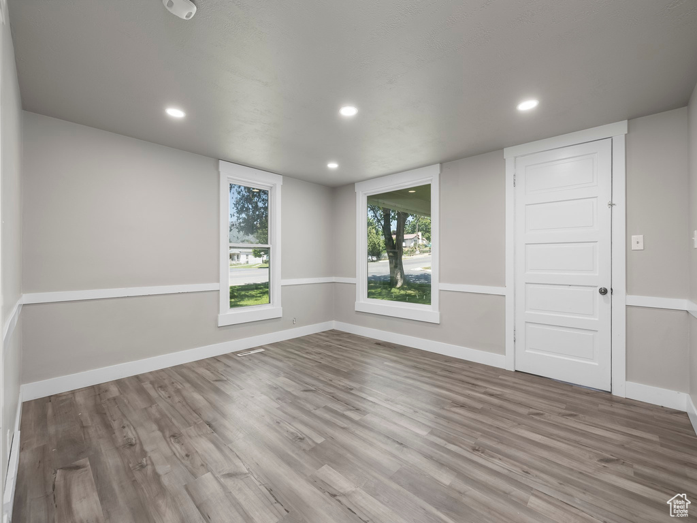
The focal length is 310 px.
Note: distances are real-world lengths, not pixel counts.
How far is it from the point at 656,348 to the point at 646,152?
1767 mm

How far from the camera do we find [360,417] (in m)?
2.54

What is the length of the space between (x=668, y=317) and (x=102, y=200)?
5.46 metres

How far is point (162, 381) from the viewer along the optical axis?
3.24 metres

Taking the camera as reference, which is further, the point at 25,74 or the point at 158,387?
the point at 158,387

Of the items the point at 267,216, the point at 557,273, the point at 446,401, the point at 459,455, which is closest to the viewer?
the point at 459,455

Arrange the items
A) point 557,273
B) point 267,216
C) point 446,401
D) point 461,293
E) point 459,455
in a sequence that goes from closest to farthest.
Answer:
point 459,455 < point 446,401 < point 557,273 < point 461,293 < point 267,216

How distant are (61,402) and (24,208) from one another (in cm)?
175

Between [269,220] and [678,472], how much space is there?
4816mm

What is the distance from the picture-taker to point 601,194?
308cm

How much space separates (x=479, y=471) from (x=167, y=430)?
7.15ft

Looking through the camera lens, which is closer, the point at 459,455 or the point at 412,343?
the point at 459,455

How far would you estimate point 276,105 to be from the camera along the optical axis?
270cm

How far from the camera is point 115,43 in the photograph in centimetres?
192

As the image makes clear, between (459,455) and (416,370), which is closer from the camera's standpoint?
(459,455)

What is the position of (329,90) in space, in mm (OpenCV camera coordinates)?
(-145, -1330, 2443)

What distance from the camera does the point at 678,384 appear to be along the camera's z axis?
2.69 m

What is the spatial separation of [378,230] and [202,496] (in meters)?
4.19

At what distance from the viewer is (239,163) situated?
4.36 metres

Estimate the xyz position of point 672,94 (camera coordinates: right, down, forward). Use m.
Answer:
(2.56, -1.31, 2.48)

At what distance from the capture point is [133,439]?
7.28 ft

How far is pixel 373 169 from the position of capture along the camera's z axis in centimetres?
457

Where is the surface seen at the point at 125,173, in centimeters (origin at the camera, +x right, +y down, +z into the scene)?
(-240, -95, 338)
